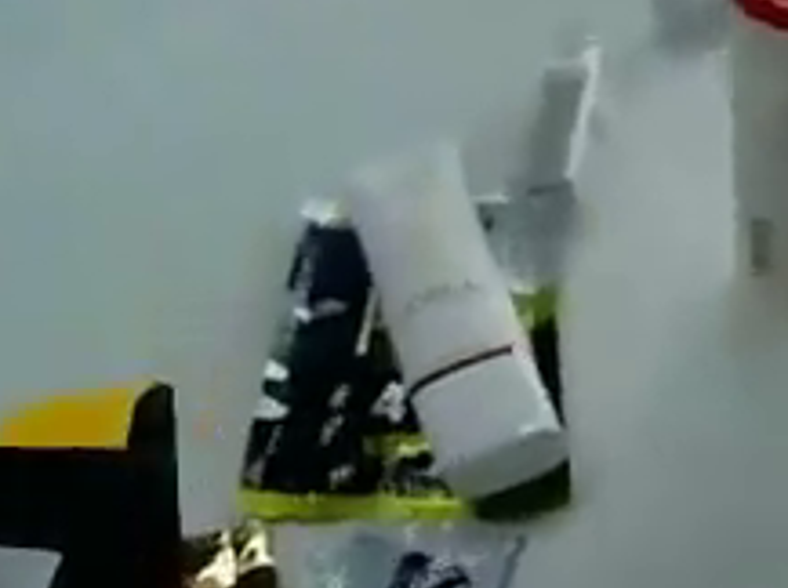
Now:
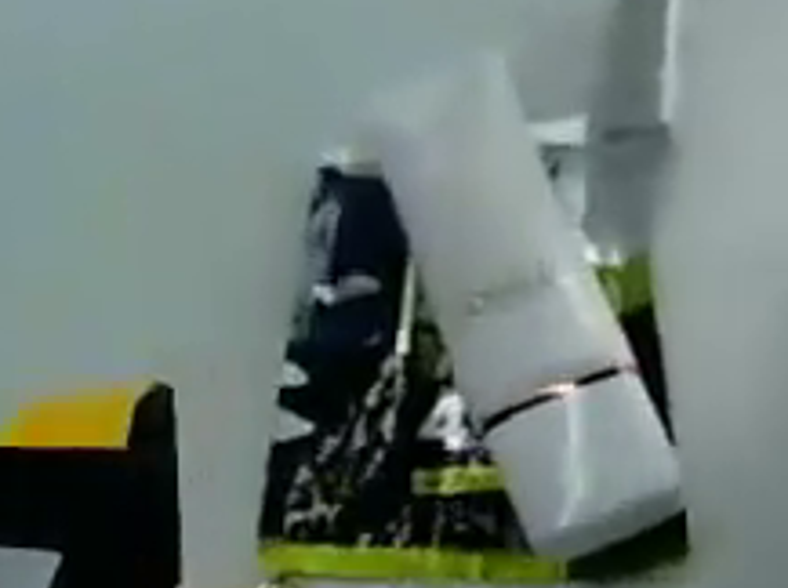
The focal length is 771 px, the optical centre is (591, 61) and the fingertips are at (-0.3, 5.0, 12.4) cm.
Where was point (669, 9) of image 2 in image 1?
[584, 96]
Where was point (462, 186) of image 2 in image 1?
[412, 228]
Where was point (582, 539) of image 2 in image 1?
[485, 479]
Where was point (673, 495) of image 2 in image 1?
[551, 442]
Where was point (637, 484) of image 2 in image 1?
[520, 430]
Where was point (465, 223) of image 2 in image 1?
[411, 251]
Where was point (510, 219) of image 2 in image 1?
[444, 246]
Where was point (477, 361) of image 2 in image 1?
[412, 346]
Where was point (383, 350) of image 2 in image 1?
[346, 352]
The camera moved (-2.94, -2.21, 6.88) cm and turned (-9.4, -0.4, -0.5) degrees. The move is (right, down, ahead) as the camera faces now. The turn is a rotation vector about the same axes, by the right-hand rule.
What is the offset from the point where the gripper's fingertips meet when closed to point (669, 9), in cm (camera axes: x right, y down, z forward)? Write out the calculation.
Match in image 1: (584, 96)
Lens distortion: small
Without the rotation = (584, 96) rotated by (9.4, 0.4, 0.5) degrees = (590, -31)
Parallax in x = 590 - 669 = -79 px
Pixels from centre = 590 - 591 = -1 px
Depth = (focal length × move right - pixels from centre × move ahead) / parallax = (771 × (-2.94) - (-1) × 6.88) / (-79) = (-2266.74 - (-6.88)) / (-79) = -2259.86 / (-79) = 28.6 cm
Right of the camera = (x - centre x) × depth / focal length = (669 - 591) × 28.6 / 771 = 2.9 cm
Down from the camera = (y - centre y) × depth / focal length = (9 - 61) × 28.6 / 771 = -1.9 cm
Offset = (right, down, depth) - fingertips = (2.9, -1.9, 28.6) - (-0.3, 5.0, 12.4) = (3.2, -6.9, 16.2) cm
Would closing now pinch that exact spot? no
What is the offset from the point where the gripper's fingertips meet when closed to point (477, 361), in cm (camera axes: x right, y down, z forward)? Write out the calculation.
Match in image 1: (412, 346)
Lens distortion: significant, but it mostly cancels in the depth
Without the rotation = (412, 346) rotated by (9.4, 0.4, 0.5) degrees = (424, 208)
Parallax in y = 208 - 361 = -153 px
Pixels from centre = 208 - 61 = 147 px
Depth = (focal length × move down - pixels from centre × move ahead) / parallax = (771 × (-2.21) - 147 × 6.88) / (-153) = (-1703.91 - 1011.36) / (-153) = -2715.27 / (-153) = 17.7 cm
Right of the camera ≈ -2.8 cm
Down from the camera ≈ 7.3 cm
Offset = (right, down, depth) - fingertips = (-2.8, 7.3, 17.7) - (-0.3, 5.0, 12.4) = (-2.5, 2.3, 5.3) cm
Would closing now pinch that exact spot? no
